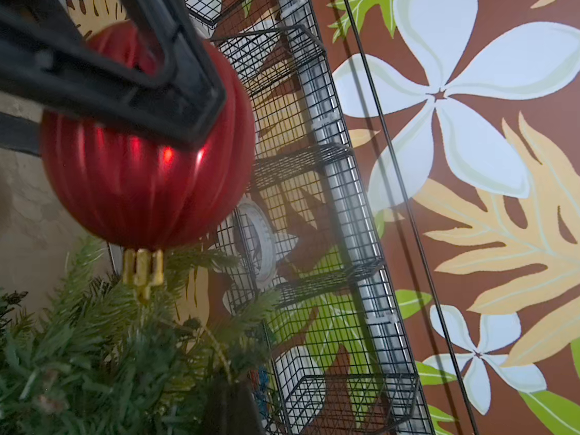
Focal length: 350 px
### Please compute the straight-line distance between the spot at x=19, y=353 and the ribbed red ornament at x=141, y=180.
approx. 7.9 cm

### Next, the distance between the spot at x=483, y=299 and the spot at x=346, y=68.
approx. 26.8 cm

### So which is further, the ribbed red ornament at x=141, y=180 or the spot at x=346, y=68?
the spot at x=346, y=68

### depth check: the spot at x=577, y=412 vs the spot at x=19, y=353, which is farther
the spot at x=577, y=412

